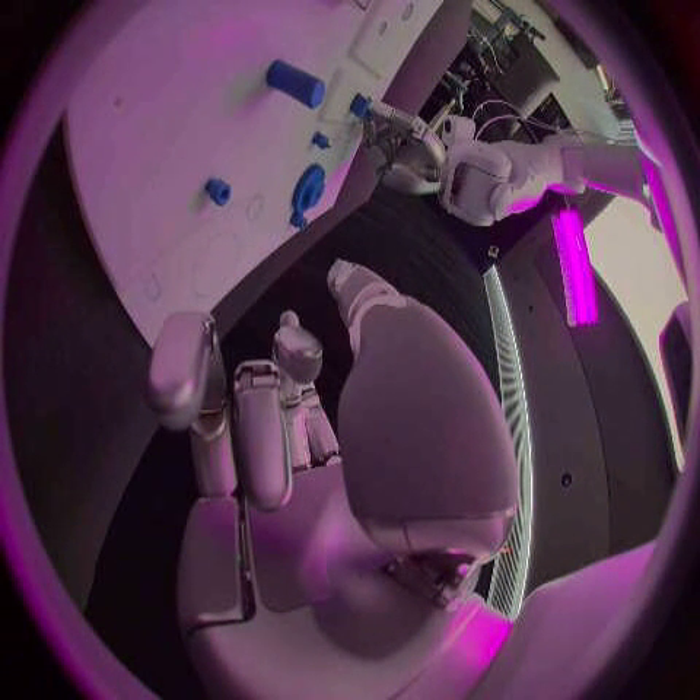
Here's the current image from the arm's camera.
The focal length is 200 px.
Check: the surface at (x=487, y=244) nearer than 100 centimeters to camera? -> No
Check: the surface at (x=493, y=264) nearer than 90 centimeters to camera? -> No
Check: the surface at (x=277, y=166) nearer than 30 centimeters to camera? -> Yes
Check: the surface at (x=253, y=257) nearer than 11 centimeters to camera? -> No
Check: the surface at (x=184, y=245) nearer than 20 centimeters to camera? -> Yes
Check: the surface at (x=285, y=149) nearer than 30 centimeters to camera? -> Yes
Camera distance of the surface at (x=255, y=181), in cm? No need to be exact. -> 15
